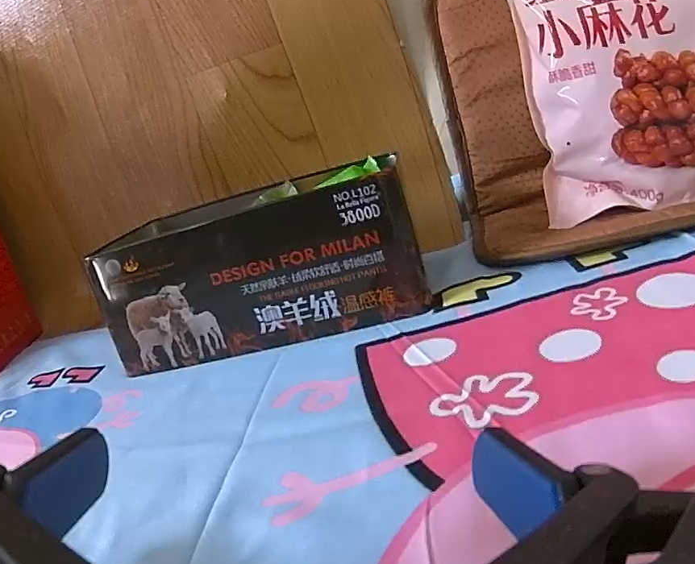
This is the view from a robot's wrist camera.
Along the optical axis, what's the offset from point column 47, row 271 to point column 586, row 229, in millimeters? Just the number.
-175

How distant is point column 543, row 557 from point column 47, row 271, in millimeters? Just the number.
571

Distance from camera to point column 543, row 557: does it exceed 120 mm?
no

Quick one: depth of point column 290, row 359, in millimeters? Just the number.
323

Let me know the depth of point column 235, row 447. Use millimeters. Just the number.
249

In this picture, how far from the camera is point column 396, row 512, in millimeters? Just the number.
184

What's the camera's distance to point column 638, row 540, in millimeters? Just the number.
74

